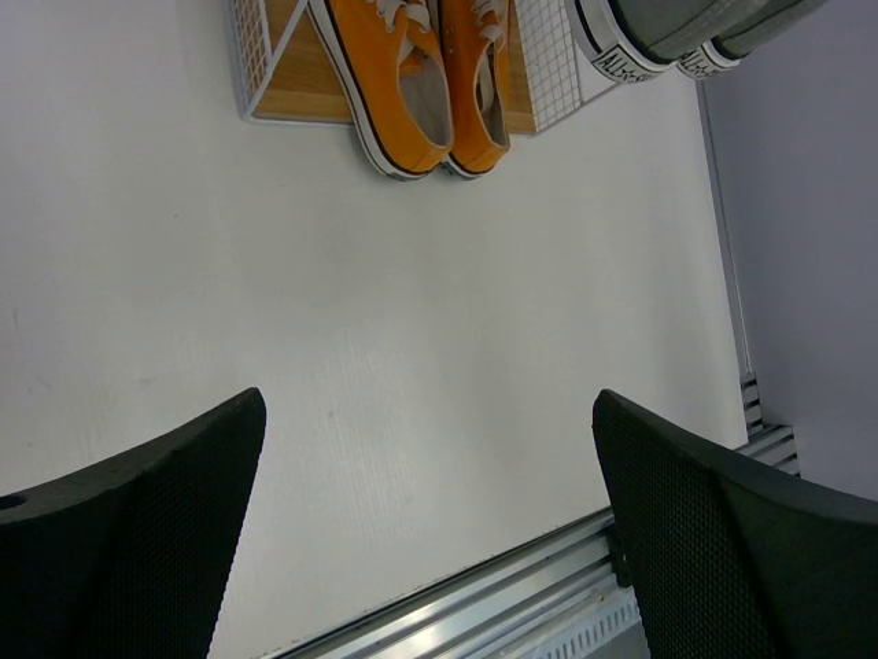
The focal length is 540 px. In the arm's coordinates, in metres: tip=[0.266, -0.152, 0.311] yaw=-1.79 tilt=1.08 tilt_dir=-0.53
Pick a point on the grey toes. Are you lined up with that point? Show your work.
Grey toes: at (660, 35)
Spot straight below the gripper: (233, 398)
Error right in the image: about 0.126 m
Error up in the image: about 0.163 m
Image right, in the arm's axes = (cos(yaw), sin(yaw)) = (cos(-1.79), sin(-1.79)) = (-0.217, -0.976)
Image up, in the arm's axes = (-sin(yaw), cos(yaw)) = (0.976, -0.217)
Move = error right * image right + error up * image up = 0.126 * (-0.217, -0.976) + 0.163 * (0.976, -0.217) = (0.132, -0.158) m
Goal = tip + move = (0.266, -0.152) + (0.132, -0.158) = (0.398, -0.310) m
Length of the move = sqrt(0.132^2 + (-0.158)^2) = 0.206 m
Lined up (within 0.02 m)? 0.206 >= 0.02, so no
